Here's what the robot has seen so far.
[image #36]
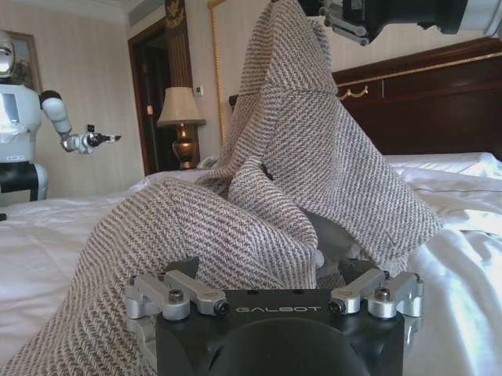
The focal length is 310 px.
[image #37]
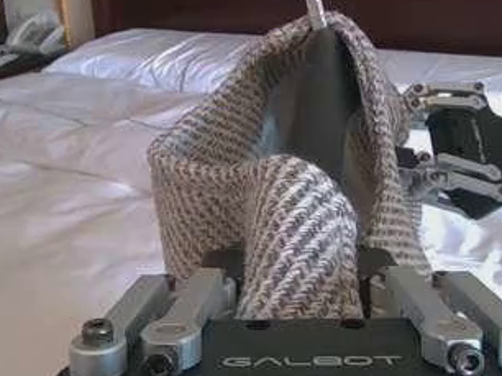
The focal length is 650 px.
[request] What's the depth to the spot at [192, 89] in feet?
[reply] ~6.3 feet.
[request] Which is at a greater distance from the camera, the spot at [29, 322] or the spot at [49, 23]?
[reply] The spot at [49, 23].
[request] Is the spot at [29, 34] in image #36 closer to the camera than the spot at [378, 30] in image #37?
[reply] No.
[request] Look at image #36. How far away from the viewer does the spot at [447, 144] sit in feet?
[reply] ~5.1 feet.
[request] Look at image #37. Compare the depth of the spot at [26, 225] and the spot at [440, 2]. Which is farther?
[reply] The spot at [440, 2].
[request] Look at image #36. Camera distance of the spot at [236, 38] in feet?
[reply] ~8.0 feet.
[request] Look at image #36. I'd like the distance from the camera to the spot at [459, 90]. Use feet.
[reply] ~4.8 feet.
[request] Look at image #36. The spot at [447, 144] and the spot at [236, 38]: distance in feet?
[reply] ~5.7 feet.
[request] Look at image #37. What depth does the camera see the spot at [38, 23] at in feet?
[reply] ~8.2 feet.
